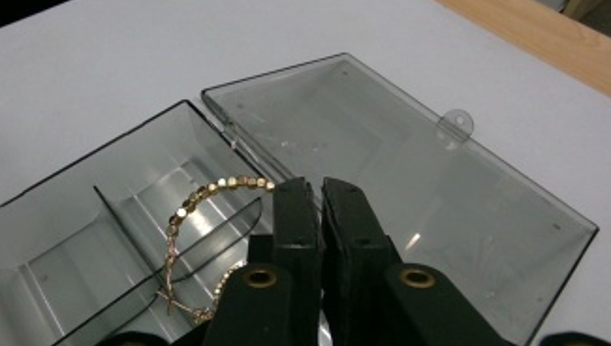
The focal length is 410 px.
Q1. When you look at this photo, can you tell me which of the two, the surface at (220, 66) or the surface at (181, 316), is positioned farther away from the camera that took it? Tell me briefly.
A1. My answer is the surface at (220, 66).

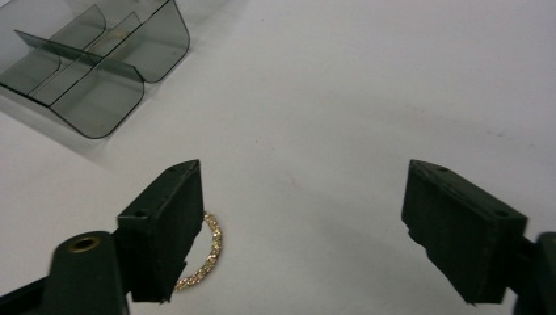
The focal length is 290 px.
Q2. When you look at this photo, can you tell me which of the two, the surface at (487, 42) or the surface at (391, 277), is positioned farther away from the camera that took it? Tell me briefly.
A2. My answer is the surface at (487, 42).

